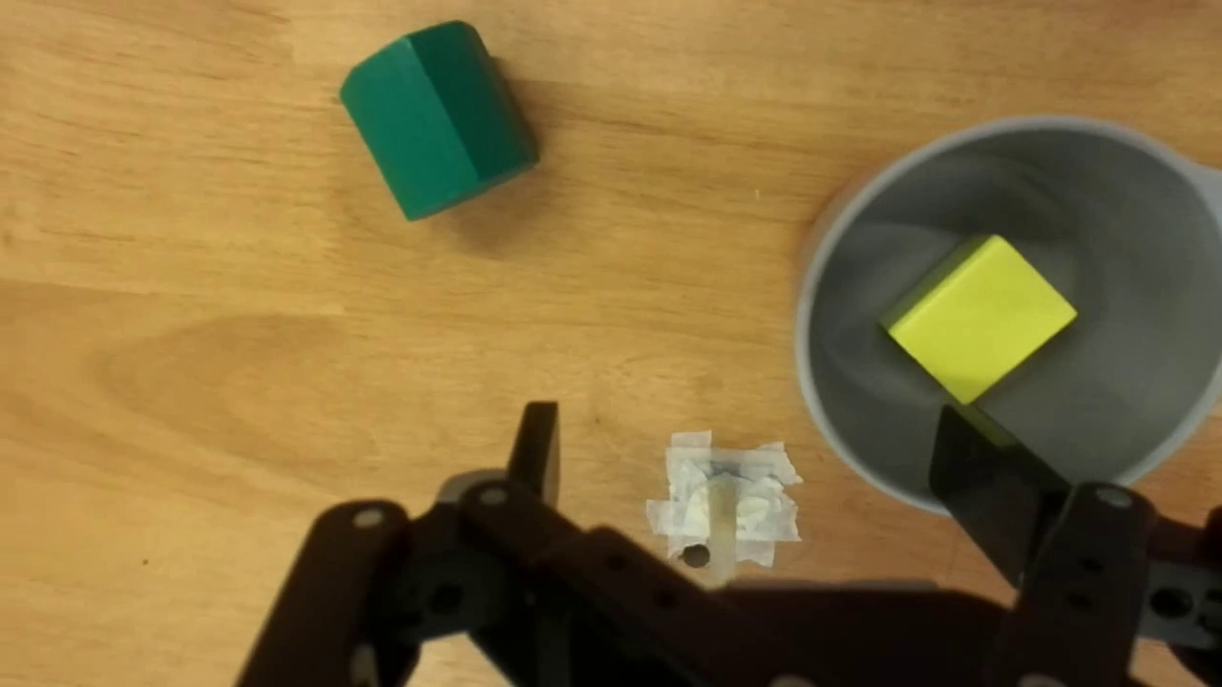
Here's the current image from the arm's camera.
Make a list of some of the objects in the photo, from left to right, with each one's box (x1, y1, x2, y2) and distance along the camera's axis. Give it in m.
green block: [340, 21, 538, 219]; 0.169 m
yellow block: [881, 236, 1076, 404]; 0.177 m

